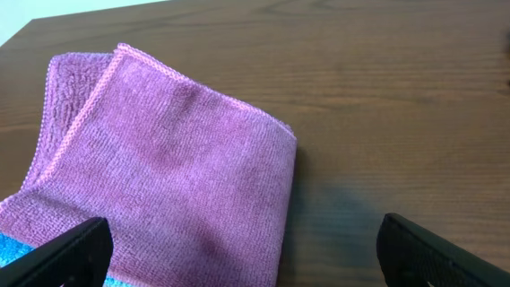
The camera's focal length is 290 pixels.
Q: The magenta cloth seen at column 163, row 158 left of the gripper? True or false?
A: true
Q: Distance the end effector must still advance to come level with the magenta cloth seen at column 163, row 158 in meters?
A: ~0.076 m
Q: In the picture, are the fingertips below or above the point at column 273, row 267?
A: above
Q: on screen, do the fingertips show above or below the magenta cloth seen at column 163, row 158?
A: below
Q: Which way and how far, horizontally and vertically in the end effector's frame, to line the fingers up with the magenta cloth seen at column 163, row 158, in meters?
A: 0.044 m left; 0.021 m down
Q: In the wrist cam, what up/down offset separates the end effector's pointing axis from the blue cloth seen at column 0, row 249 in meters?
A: 0.067 m down
